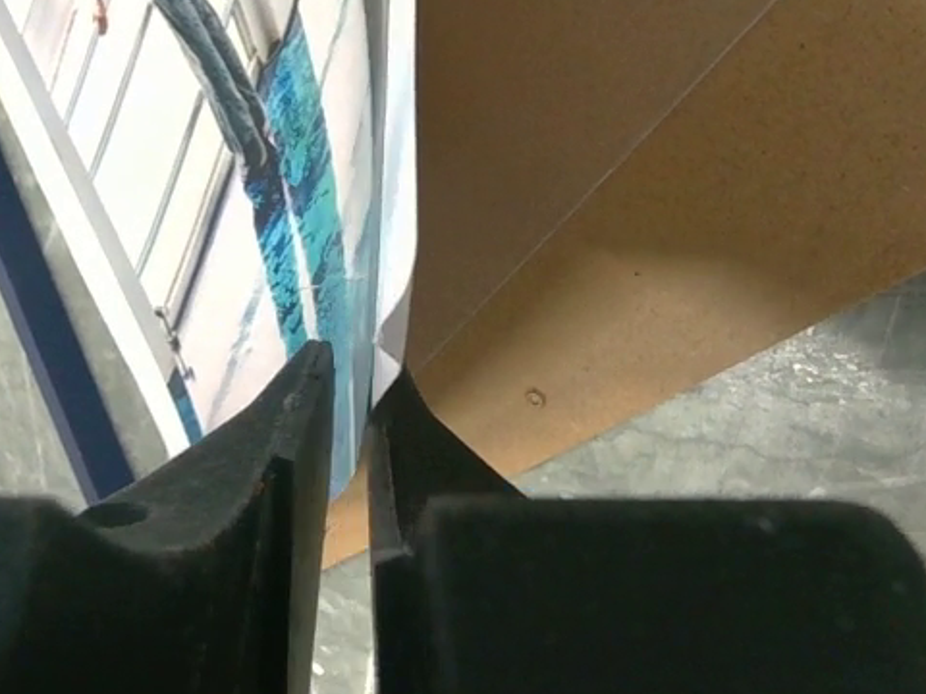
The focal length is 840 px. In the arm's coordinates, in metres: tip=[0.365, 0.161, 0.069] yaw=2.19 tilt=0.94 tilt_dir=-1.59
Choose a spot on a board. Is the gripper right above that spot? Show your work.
Board: pixel (705, 147)
Where the gripper would land: (531, 284)
Offset right in the image ≈ 0.035 m
Offset up in the image ≈ 0.037 m
Image right, in the arm's axes = (cos(yaw), sin(yaw)) = (cos(2.19), sin(2.19)) = (-0.580, 0.814)
Image up, in the arm's axes = (-sin(yaw), cos(yaw)) = (-0.814, -0.580)
Move = offset right · image right + offset up · image up = 0.035 · (-0.580, 0.814) + 0.037 · (-0.814, -0.580) = (-0.050, 0.007) m
New position = tip + move = (0.365, 0.161) + (-0.050, 0.007) = (0.315, 0.168) m
Distance to move = √((-0.050)² + 0.007²) = 0.050 m
Lined up (within 0.02 m)? 0.050 ≥ 0.02, so no
